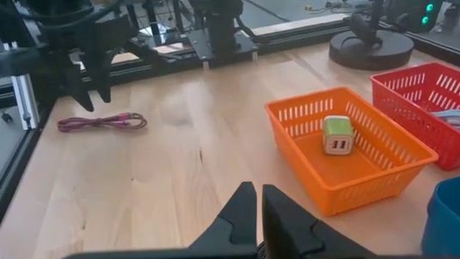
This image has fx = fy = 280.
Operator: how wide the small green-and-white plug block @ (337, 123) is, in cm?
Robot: Somewhere near 3.3 cm.
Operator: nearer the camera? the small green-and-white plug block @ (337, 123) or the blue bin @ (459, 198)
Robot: It's the blue bin.
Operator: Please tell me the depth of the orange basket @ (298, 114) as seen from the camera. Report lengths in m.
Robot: Somewhere near 0.352 m.
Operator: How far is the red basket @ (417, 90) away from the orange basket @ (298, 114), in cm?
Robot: They're about 19.4 cm apart.
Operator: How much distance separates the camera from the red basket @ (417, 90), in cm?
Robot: Approximately 40.3 cm.
